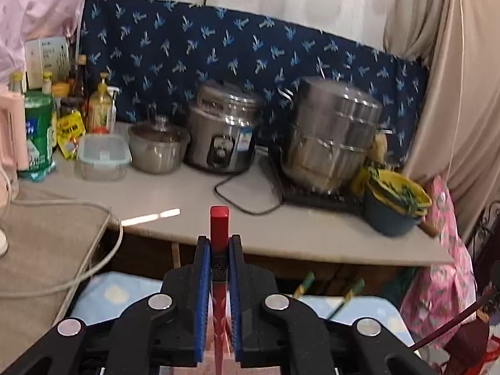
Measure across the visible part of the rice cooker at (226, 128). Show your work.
Actual size ≈ 21.9 cm
Edge pixels: (187, 120), (257, 135)
Size in the image = √((257 - 187)² + (135 - 120)²) = 72 px
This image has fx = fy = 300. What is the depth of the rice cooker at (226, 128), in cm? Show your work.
Distance = focal length × actual size / size in the image = 300 × 21.9 / 72 = 91.2 cm
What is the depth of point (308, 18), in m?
1.081
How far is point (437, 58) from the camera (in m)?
0.919
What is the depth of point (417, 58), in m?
1.032
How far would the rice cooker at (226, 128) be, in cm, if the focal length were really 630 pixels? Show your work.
Distance = focal length × actual size / size in the image = 630 × 21.9 / 72 = 191.6 cm
